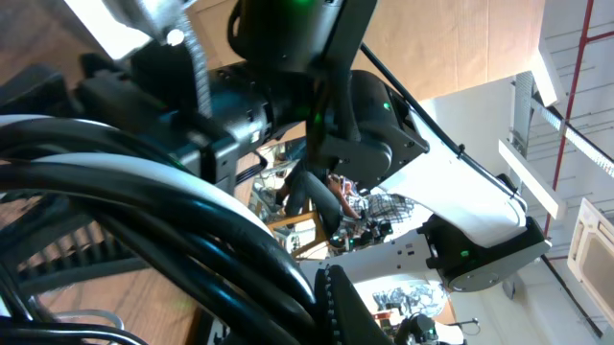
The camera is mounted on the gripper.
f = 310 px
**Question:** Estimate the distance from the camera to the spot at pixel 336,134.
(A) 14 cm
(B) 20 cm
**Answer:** B

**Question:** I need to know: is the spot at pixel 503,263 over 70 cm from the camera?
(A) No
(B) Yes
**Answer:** A

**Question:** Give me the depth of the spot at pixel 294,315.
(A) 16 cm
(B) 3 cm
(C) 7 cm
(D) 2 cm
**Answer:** C

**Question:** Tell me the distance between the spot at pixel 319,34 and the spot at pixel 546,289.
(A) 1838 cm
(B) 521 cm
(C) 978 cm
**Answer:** B

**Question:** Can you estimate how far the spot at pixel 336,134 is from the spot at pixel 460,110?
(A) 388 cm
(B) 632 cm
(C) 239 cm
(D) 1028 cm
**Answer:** A

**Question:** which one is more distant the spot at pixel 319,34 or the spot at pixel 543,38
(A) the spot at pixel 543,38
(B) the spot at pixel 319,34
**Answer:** A

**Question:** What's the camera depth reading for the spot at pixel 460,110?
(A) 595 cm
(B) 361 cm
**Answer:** B

